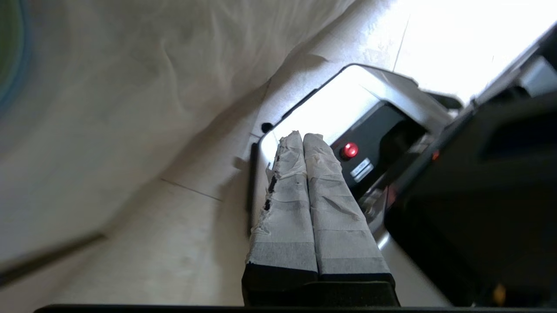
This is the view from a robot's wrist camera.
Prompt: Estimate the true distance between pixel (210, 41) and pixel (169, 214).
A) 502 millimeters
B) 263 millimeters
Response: A

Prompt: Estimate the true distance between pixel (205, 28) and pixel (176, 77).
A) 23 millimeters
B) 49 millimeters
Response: B

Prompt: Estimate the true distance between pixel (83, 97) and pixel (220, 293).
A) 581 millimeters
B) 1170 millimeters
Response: A

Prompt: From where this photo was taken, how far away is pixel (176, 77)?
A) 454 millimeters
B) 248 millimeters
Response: B

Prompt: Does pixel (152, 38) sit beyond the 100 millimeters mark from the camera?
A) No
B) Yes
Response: B

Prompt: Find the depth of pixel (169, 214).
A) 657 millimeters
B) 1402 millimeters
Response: A

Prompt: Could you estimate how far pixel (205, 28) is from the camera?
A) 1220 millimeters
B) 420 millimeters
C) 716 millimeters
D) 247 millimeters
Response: D

